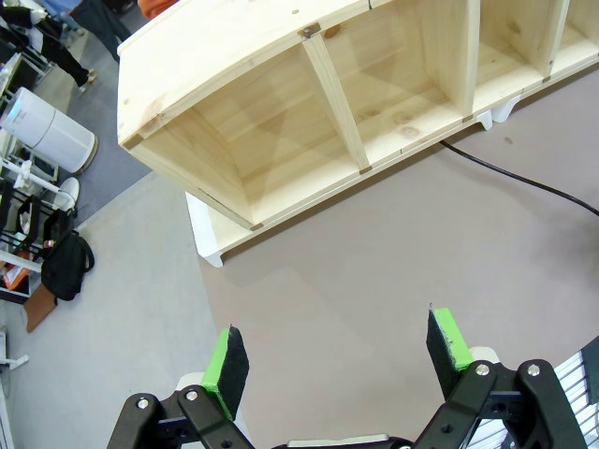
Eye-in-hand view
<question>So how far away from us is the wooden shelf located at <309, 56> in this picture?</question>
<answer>Roughly 28 cm.</answer>
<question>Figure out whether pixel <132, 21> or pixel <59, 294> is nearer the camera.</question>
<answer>Pixel <59, 294> is the nearer one.</answer>
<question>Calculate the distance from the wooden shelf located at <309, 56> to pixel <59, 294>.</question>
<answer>Around 234 cm.</answer>
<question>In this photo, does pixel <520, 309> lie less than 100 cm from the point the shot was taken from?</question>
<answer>Yes.</answer>
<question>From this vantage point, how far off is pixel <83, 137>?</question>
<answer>That's 223 cm.</answer>
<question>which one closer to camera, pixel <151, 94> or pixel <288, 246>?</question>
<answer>Pixel <151, 94> sits closer.</answer>
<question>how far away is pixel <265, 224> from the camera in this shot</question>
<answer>That's 53 cm.</answer>
